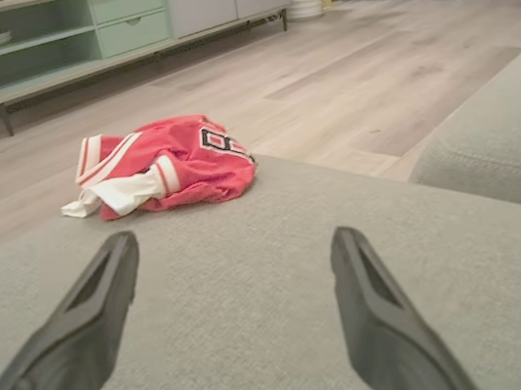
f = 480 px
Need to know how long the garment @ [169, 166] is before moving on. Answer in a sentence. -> The real-world length of the garment @ [169, 166] comes to approximately 18.4 centimeters.
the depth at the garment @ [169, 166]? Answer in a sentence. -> Seen from the camera, the garment @ [169, 166] lies at a depth of 44.6 centimeters.
